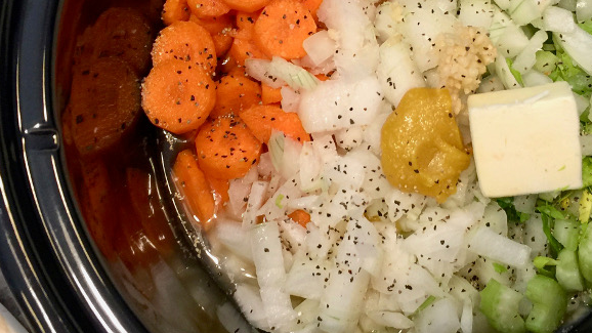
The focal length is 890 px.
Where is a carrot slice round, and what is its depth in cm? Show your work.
Location: (195, 189)
Endpoints: (180, 152), (209, 226)
Span in pixels = √((209 - 180)² + (226 - 152)²) = 79 px
True span ≈ 3.0 cm
Distance from the camera = focal length · true span / span in pixels = 890 · 3.0 / 79 = 33.8 cm
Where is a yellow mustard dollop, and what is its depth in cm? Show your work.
Location: (424, 144)
Endpoints: (420, 88), (429, 196)
Span in pixels = √((429 - 420)² + (196 - 88)²) = 108 px
True span ≈ 3.6 cm
Distance from the camera = focal length · true span / span in pixels = 890 · 3.6 / 108 = 29.7 cm
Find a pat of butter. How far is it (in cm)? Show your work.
Location: (525, 139)
Endpoints: (469, 121), (581, 158)
Span in pixels = √((581 - 469)² + (158 - 121)²) = 118 px
True span ≈ 3.8 cm
Distance from the camera = focal length · true span / span in pixels = 890 · 3.8 / 118 = 28.7 cm
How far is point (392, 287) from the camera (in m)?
0.302
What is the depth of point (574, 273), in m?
0.301
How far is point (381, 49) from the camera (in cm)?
31.6
